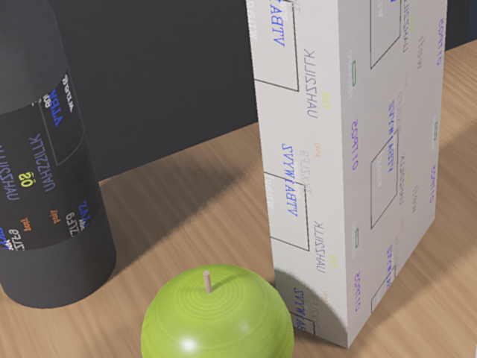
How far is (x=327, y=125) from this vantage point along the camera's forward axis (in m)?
0.321

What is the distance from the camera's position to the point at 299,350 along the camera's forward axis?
398 mm

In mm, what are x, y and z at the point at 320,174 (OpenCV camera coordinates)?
(31, -2, 338)

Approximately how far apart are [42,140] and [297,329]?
0.142 m

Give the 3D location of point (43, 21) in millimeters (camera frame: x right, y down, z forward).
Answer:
(-78, -63, 358)

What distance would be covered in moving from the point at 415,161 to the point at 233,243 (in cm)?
10.7

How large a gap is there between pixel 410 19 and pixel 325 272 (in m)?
0.108

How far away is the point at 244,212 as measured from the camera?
473 mm

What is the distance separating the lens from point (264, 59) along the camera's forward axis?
0.318 meters

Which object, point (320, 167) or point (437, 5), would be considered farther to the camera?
point (437, 5)

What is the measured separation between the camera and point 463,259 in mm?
431

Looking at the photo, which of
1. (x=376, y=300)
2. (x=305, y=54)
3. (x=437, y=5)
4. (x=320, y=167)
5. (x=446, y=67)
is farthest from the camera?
(x=446, y=67)

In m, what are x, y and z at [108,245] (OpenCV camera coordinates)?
(-0.064, 0.033, 0.440)

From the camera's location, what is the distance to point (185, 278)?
36.1 cm

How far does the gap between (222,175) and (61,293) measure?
118 mm

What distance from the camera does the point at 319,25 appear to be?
295 millimetres

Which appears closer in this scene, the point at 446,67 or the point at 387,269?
the point at 387,269

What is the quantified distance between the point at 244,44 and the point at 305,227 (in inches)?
21.46

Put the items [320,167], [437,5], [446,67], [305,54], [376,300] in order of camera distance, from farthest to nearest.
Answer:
[446,67], [376,300], [437,5], [320,167], [305,54]

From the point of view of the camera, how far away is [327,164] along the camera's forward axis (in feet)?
1.091

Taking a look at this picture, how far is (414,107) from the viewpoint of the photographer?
14.87 inches

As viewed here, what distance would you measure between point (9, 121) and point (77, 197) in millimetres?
56

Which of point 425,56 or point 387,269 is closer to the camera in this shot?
point 425,56
